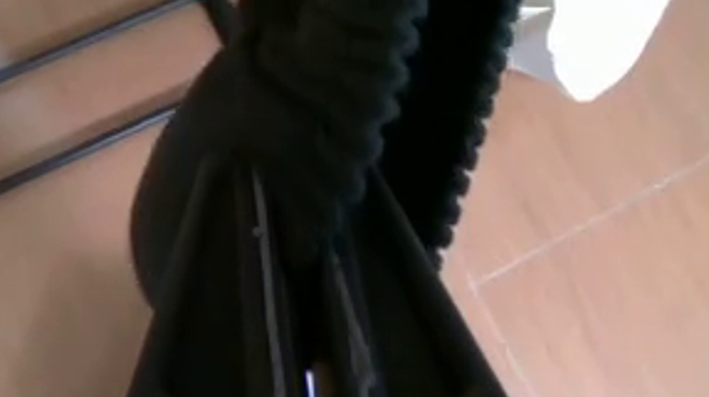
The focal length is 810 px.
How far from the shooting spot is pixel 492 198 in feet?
4.621

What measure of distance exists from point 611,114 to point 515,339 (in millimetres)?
446

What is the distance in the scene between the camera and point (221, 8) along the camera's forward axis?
4.303ft

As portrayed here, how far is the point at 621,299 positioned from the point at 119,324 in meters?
0.832

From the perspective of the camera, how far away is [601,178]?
1476mm

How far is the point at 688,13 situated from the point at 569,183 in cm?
43.3

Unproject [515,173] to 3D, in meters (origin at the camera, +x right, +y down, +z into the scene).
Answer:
(0.264, -0.043, 1.430)

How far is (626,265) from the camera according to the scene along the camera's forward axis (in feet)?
4.768

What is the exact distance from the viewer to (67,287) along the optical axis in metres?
1.180

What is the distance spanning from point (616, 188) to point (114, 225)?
2.818ft

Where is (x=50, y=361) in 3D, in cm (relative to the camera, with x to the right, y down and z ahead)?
(-45.3, 24.4, 115.1)

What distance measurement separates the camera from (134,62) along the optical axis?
1.281 meters

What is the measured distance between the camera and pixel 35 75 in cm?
123.0

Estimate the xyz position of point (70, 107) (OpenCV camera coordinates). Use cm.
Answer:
(-45.3, -14.7, 123.6)

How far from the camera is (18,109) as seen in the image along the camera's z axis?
121.1 centimetres

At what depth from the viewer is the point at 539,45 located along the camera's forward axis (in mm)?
1199
